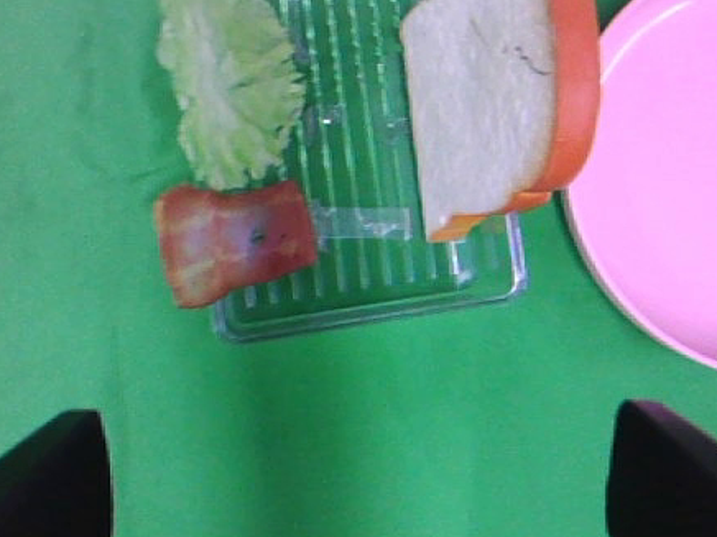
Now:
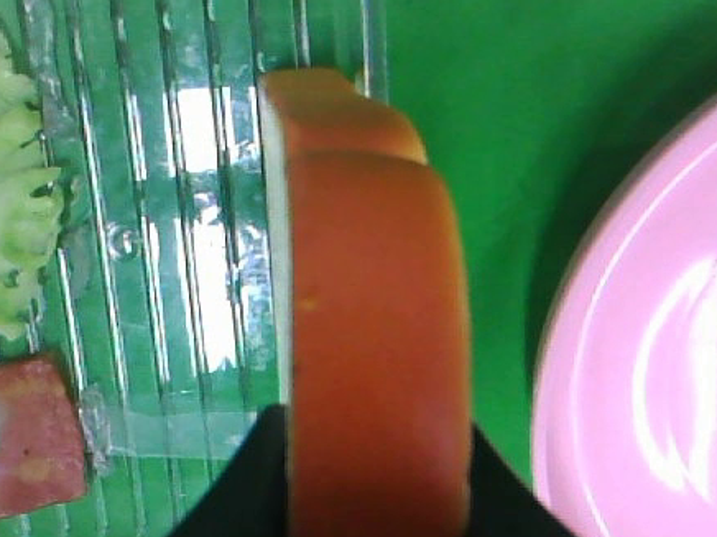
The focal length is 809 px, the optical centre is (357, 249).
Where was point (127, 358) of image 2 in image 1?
[334, 182]
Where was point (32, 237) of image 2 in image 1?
[289, 109]
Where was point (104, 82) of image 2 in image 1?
[321, 32]
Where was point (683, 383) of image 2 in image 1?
[631, 179]
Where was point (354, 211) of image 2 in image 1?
out of view
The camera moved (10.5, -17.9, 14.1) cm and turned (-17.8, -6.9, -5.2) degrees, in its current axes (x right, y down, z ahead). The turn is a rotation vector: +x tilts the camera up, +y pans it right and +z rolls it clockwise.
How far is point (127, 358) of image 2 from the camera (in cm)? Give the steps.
Same point in image 1: (334, 182)
Lens distortion: small
Corrected for the turn = (334, 182) rotated by (17.8, 6.9, 5.2) degrees = (453, -85)
Shift in y = -85 - 358 = -443 px
Pixels from centre = -85 - 249 = -334 px
Depth = (focal length × move down - pixels from centre × move ahead) / shift = (809 × (-17.9) - (-334) × 14.1) / (-443) = (-14481.1 - (-4709.4)) / (-443) = -9771.7 / (-443) = 22.1 cm
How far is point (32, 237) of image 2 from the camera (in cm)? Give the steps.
Same point in image 1: (289, 109)
Lens distortion: small
Corrected for the turn = (289, 109) rotated by (17.8, 6.9, 5.2) degrees = (412, -175)
Shift in y = -175 - 237 = -412 px
Pixels from centre = -175 - 249 = -424 px
Depth = (focal length × move down - pixels from centre × move ahead) / shift = (809 × (-17.9) - (-424) × 14.1) / (-412) = (-14481.1 - (-5978.4)) / (-412) = -8502.7 / (-412) = 20.6 cm
